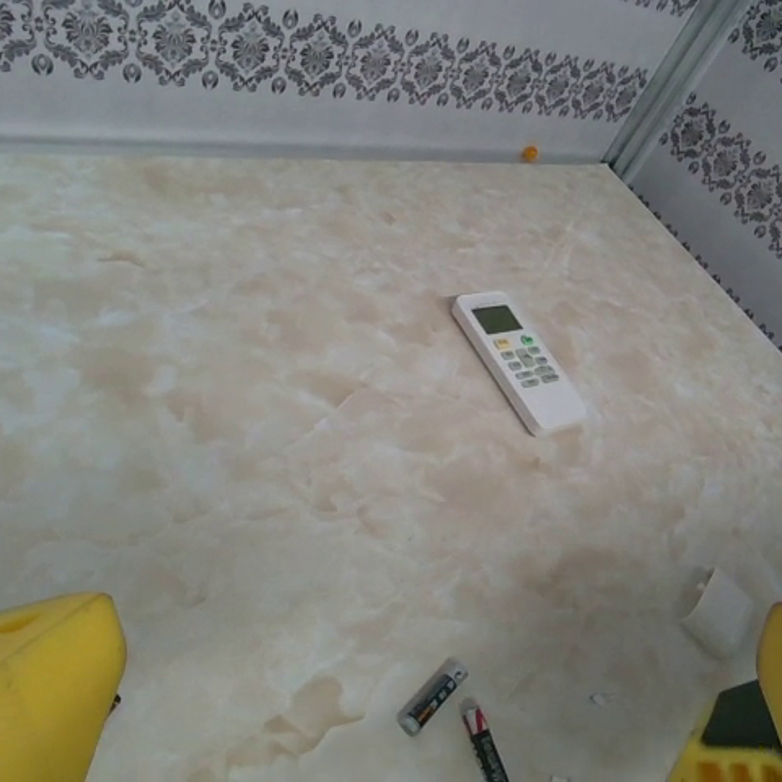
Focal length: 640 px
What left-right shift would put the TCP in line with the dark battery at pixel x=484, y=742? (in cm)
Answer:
2.2 cm to the right.
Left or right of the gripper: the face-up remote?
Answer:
Right.
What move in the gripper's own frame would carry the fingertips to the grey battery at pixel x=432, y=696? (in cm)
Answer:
0.3 cm to the left / 19.8 cm down / 14.8 cm forward.
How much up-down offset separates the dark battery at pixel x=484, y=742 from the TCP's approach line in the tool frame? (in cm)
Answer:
21.6 cm down.
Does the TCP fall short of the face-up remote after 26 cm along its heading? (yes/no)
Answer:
Yes.
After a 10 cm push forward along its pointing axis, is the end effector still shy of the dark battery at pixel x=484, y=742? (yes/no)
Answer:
Yes.
